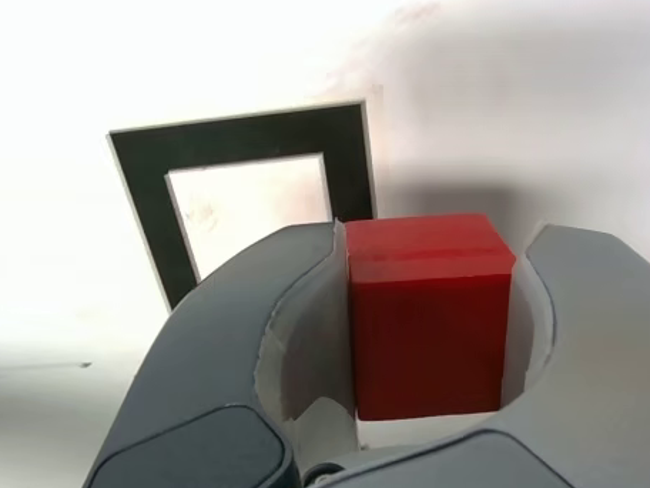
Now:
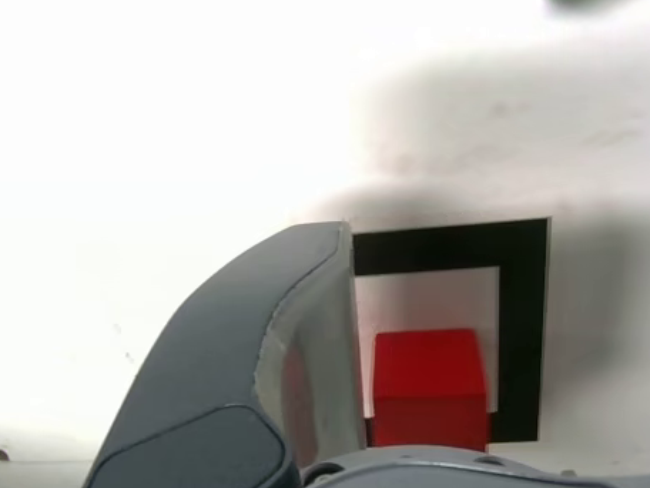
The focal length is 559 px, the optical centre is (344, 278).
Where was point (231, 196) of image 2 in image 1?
[49, 86]
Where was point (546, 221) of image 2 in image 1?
[360, 108]
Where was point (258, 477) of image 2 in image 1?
on the gripper
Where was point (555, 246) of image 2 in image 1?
[373, 130]
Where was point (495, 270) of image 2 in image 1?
[318, 157]
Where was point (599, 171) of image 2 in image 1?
[404, 49]
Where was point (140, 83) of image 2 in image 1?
out of view
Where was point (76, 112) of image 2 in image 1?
out of view
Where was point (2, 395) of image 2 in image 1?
out of view
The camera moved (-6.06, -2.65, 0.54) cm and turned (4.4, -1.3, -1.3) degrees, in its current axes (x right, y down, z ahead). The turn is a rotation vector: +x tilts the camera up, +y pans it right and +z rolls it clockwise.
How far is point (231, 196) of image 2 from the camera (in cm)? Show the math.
Match in image 1: (49, 86)
Lens distortion: small
With the camera's turn undone = (49, 86) rotated by (-4.4, 1.3, 1.3) degrees = (75, 129)
Shift in x = 75 − 231 = -156 px
Pixels from centre = 75 − 344 = -269 px
Depth = (focal length × move right − pixels from centre × move ahead) ÷ shift = (559 × (-6.06) − (-269) × 0.54) ÷ (-156) = (-3387.54 − (-145.26)) ÷ (-156) = -3242.28 ÷ (-156) = 20.8 cm
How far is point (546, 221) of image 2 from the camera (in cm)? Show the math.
Match in image 1: (360, 108)
Lens distortion: small
With the camera's turn undone = (360, 108) rotated by (-4.4, 1.3, 1.3) degrees = (376, 154)
Shift in x = 376 − 546 = -170 px
Pixels from centre = 376 − 344 = 32 px
Depth = (focal length × move right − pixels from centre × move ahead) ÷ shift = (559 × (-6.06) − 32 × 0.54) ÷ (-170) = (-3387.54 − 17.28) ÷ (-170) = -3404.82 ÷ (-170) = 20.0 cm
